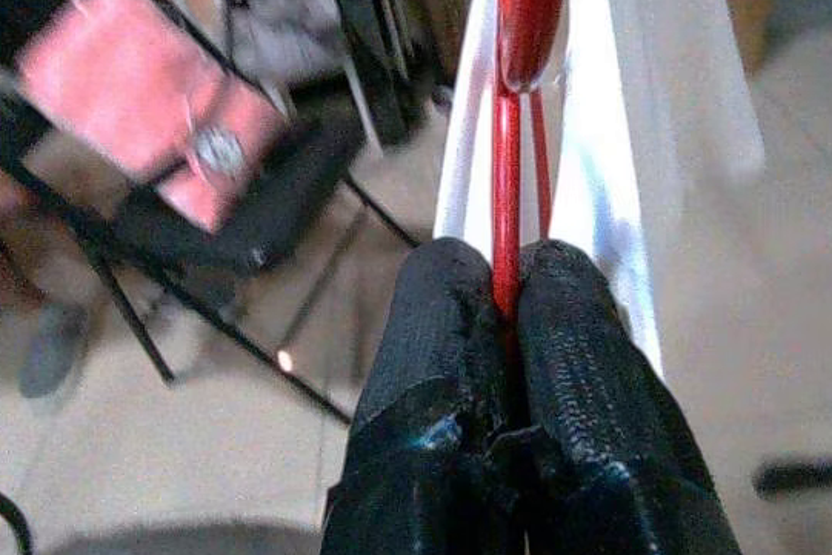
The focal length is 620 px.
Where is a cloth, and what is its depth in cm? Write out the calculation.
Location: (113, 74)
Edges: (106, 156), (197, 44)
Size in the image = sqrt((197 - 106)^2 + (156 - 44)^2) = 144 px
Physical size ≈ 21.4 cm
Depth = focal length * physical size / size in the image = 620 * 21.4 / 144 = 92.1 cm
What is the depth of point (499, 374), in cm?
6.7
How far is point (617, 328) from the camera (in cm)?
7.2
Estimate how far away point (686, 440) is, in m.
0.064
